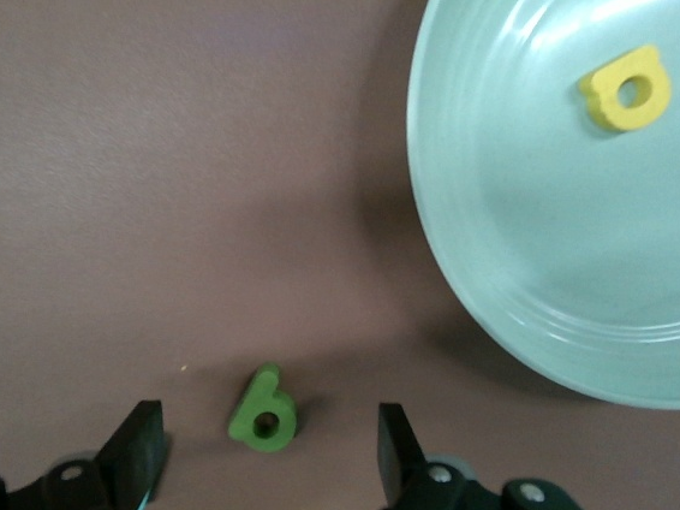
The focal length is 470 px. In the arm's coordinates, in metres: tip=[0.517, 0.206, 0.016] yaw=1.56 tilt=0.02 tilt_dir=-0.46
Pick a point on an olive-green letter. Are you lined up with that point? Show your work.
Olive-green letter: at (264, 409)
Where the gripper would land: (276, 401)
Error right in the picture: about -0.004 m
Error up in the picture: about -0.003 m
Picture right, in the arm's axes = (cos(yaw), sin(yaw)) = (cos(1.56), sin(1.56)) = (0.011, 1.000)
Picture up, in the arm's axes = (-sin(yaw), cos(yaw)) = (-1.000, 0.011)
Move = error right * picture right + error up * picture up = -0.004 * (0.011, 1.000) + (-0.003) * (-1.000, 0.011) = (0.003, -0.004) m
Target = tip + move = (0.517, 0.206) + (0.003, -0.004) = (0.520, 0.202) m
Length of the move = sqrt(0.003^2 + (-0.004)^2) = 0.005 m
Lined up (within 0.02 m)? 0.005 < 0.02, so yes
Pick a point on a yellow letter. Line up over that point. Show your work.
Yellow letter: at (624, 86)
Where the gripper would land: (276, 401)
Error right in the picture: about 0.124 m
Error up in the picture: about 0.115 m
Picture right, in the arm's axes = (cos(yaw), sin(yaw)) = (cos(1.56), sin(1.56)) = (0.011, 1.000)
Picture up, in the arm's axes = (-sin(yaw), cos(yaw)) = (-1.000, 0.011)
Move = error right * picture right + error up * picture up = 0.124 * (0.011, 1.000) + 0.115 * (-1.000, 0.011) = (-0.114, 0.125) m
Target = tip + move = (0.517, 0.206) + (-0.114, 0.125) = (0.403, 0.331) m
Length of the move = sqrt((-0.114)^2 + 0.125^2) = 0.169 m
Lined up to begin with (within 0.02 m)? 0.169 >= 0.02, so no
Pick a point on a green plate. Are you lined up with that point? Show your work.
Green plate: at (517, 202)
Where the gripper would land: (276, 401)
Error right in the picture: about 0.089 m
Error up in the picture: about 0.075 m
Picture right, in the arm's axes = (cos(yaw), sin(yaw)) = (cos(1.56), sin(1.56)) = (0.011, 1.000)
Picture up, in the arm's axes = (-sin(yaw), cos(yaw)) = (-1.000, 0.011)
Move = error right * picture right + error up * picture up = 0.089 * (0.011, 1.000) + 0.075 * (-1.000, 0.011) = (-0.074, 0.090) m
Target = tip + move = (0.517, 0.206) + (-0.074, 0.090) = (0.443, 0.296) m
Length of the move = sqrt((-0.074)^2 + 0.090^2) = 0.117 m
Lined up (within 0.02 m)? 0.117 >= 0.02, so no
